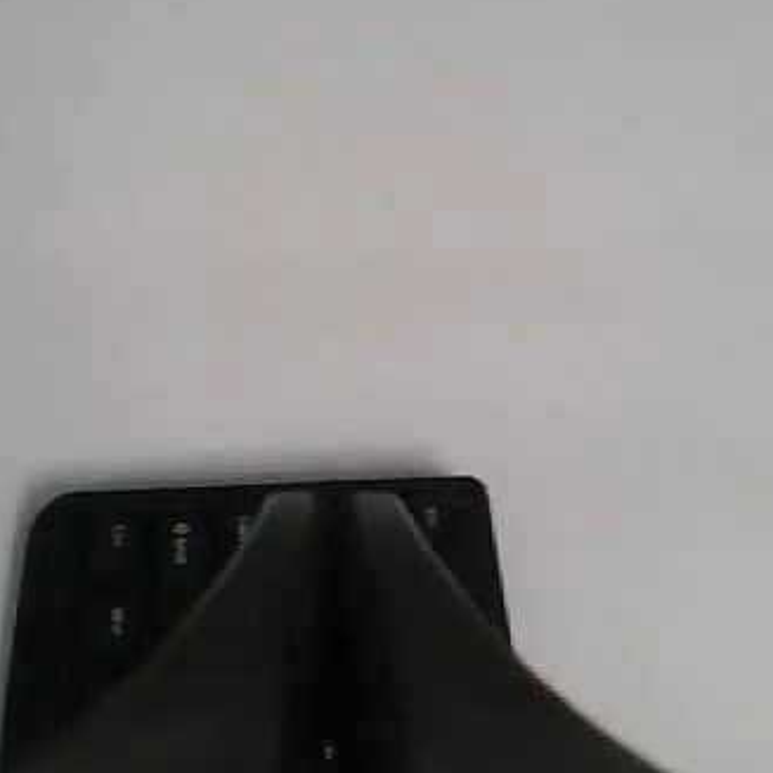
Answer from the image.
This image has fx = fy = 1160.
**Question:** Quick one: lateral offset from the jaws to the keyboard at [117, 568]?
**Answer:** left 58 millimeters

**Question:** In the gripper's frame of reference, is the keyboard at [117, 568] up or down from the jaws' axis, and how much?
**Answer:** down 115 millimeters

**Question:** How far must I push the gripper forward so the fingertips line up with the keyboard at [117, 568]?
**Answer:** 193 millimeters

